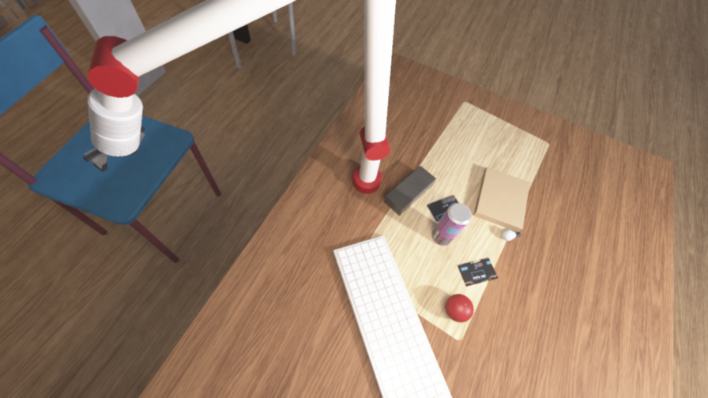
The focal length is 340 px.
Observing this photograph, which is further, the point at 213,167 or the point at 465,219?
the point at 213,167

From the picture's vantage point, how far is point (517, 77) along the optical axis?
239.7 cm

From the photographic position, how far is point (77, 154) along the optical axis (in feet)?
4.207

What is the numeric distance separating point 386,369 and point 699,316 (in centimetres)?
189.5

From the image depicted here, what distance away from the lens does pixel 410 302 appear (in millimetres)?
753

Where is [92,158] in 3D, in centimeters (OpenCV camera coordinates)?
(-44.7, -6.9, 58.0)

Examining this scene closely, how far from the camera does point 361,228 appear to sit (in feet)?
2.778

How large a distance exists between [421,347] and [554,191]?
586 mm

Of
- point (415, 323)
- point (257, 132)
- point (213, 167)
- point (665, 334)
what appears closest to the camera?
point (415, 323)

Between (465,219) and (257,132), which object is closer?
(465,219)

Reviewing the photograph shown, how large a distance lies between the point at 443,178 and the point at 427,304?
0.350m

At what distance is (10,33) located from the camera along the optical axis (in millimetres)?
1018

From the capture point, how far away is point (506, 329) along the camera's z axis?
2.479 ft

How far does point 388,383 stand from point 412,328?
0.116 metres

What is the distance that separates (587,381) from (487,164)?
560 mm

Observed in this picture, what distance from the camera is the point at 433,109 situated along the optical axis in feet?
3.497

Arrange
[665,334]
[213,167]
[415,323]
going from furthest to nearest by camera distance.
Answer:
[213,167] → [665,334] → [415,323]

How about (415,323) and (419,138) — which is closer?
(415,323)

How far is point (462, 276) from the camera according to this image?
80.6cm

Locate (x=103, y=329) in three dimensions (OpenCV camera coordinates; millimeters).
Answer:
(-1039, 543, 1414)

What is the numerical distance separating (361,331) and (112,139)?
1.906 feet

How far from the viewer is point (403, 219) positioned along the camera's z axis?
86.8 centimetres

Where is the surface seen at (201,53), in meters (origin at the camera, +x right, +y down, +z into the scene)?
(-1.010, -0.968, 2.259)
